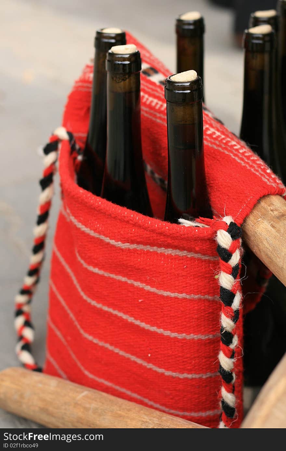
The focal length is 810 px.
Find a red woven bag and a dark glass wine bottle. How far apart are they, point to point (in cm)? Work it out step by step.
Red woven bag: pixel (146, 273), depth ≈ 66.3 cm
Dark glass wine bottle: pixel (124, 132), depth ≈ 67.8 cm
Offset in the image plane ≈ 11.9 cm
Depth offset = 67.8 - 66.3 = 1.5 cm
Straight-line distance = √(offset in the image plane² + depth offset²) = √(11.9² + 1.5²) = 12.0 cm
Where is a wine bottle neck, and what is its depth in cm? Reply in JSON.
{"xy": [186, 163], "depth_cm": 63.8}
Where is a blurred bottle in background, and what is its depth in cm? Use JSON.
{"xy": [190, 43], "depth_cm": 79.7}
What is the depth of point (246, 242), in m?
0.626
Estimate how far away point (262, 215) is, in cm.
61.3
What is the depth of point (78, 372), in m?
0.775
